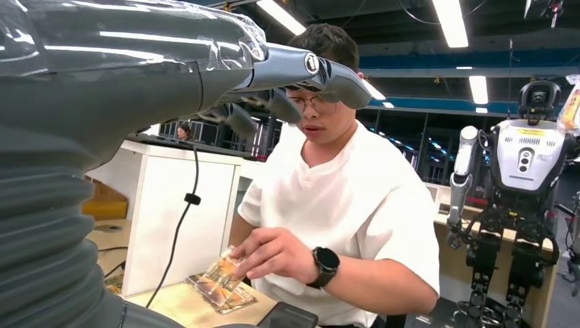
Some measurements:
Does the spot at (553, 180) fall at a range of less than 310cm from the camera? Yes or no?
Yes
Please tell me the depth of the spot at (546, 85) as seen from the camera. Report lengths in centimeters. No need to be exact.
The depth is 161cm.
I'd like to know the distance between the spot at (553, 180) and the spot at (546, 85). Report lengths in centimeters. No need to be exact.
Just about 54cm.
